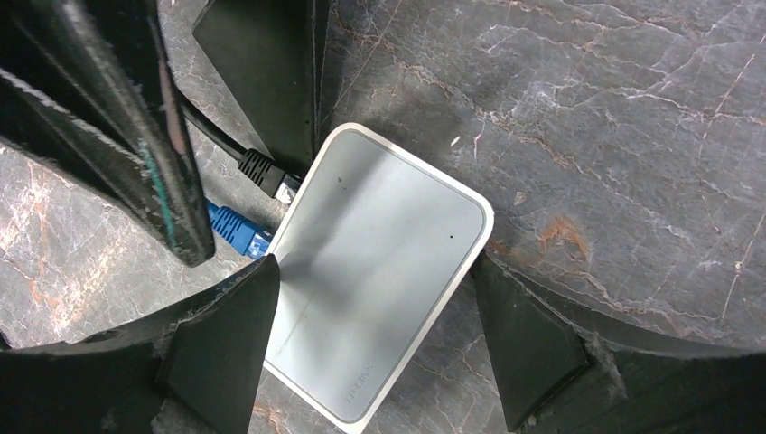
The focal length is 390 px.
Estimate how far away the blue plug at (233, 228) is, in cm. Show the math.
Physical size ≈ 1.3 cm
Edges: (226, 242), (241, 216)
Size in the image = √((241 - 226)² + (242 - 216)²) = 30 px
Distance = focal length · physical size / size in the image = 390 · 1.3 / 30 = 16.9 cm
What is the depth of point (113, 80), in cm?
8.1
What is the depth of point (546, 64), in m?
0.144
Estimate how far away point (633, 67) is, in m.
0.136
